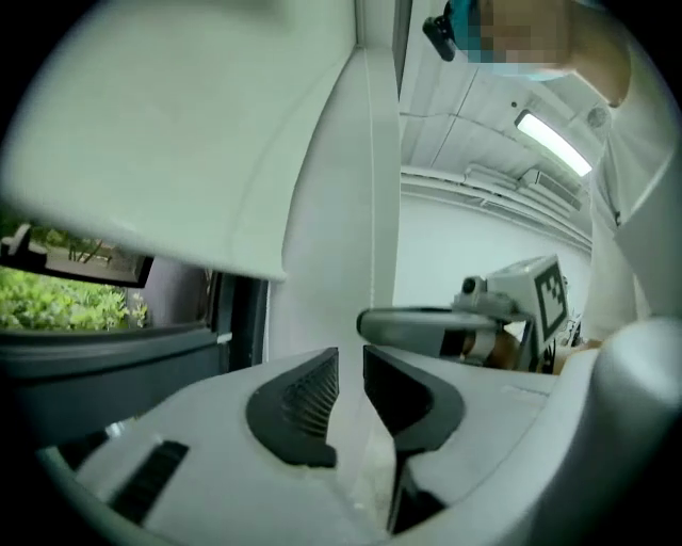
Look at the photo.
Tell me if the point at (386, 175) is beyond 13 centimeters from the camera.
yes
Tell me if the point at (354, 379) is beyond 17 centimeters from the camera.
yes
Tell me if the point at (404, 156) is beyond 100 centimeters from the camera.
yes
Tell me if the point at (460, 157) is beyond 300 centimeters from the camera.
no
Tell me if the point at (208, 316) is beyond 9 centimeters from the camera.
yes
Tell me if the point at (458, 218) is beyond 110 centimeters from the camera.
yes
